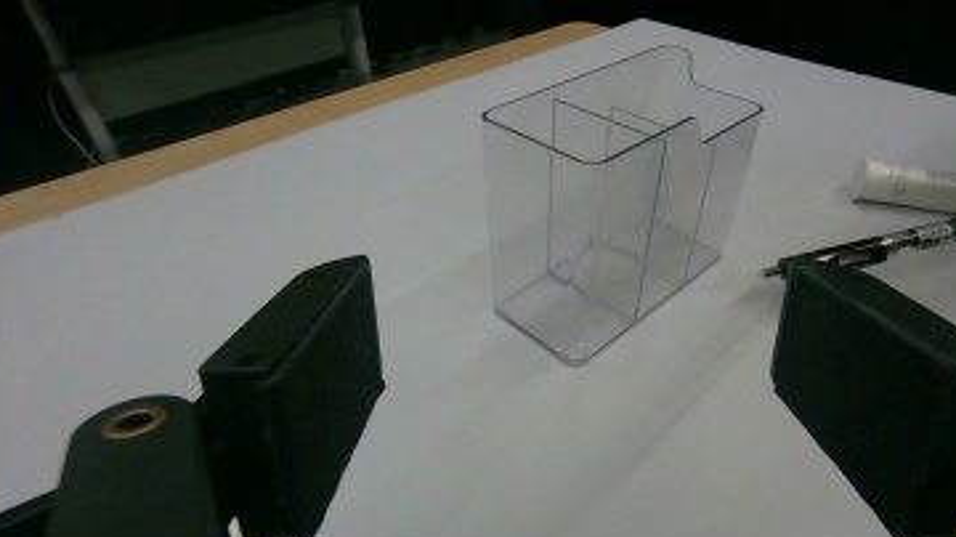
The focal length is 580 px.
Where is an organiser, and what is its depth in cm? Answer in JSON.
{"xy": [617, 200], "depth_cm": 21.6}
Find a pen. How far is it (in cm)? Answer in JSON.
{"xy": [888, 240], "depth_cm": 28.0}
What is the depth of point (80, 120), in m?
1.462
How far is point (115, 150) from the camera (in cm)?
152.4
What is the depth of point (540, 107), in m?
0.247
